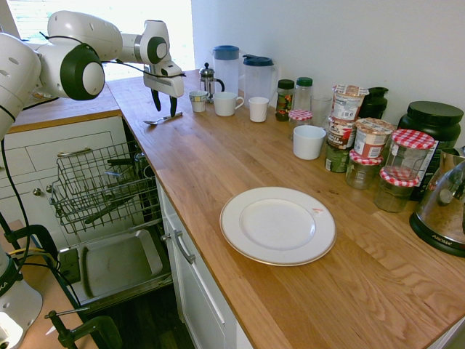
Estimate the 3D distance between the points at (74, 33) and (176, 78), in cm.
44.6
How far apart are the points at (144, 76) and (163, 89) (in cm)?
11.3
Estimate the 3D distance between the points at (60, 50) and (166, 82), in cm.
50.9
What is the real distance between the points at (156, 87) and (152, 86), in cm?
2.3
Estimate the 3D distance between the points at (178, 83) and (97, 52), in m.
0.381
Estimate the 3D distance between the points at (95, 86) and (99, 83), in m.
0.016
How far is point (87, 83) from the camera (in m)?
0.572
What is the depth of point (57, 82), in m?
0.554
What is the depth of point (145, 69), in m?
1.088
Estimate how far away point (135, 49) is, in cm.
89.1
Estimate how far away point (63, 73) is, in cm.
54.4
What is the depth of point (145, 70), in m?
1.091
